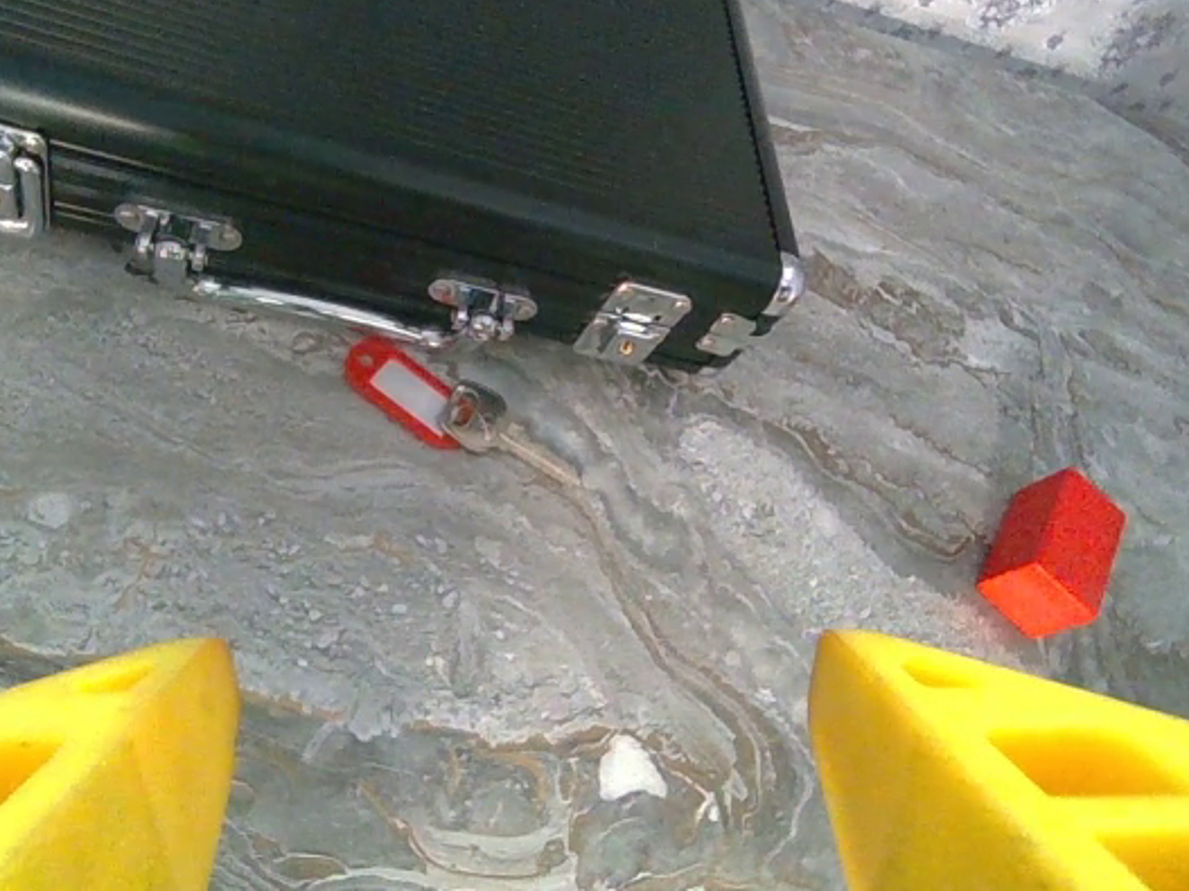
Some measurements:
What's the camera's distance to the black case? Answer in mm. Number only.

263

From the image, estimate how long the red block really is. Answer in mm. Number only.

68

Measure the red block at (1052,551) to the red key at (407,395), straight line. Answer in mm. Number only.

245

